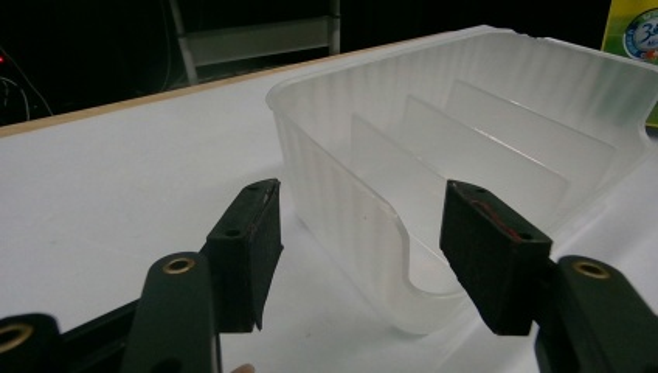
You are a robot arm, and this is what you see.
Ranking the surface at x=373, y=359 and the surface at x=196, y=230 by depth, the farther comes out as the surface at x=196, y=230.
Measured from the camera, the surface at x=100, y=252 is 21.9 centimetres away.
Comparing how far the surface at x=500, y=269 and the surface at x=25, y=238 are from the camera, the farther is the surface at x=25, y=238.
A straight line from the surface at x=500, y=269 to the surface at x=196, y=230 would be 20.6 centimetres long.
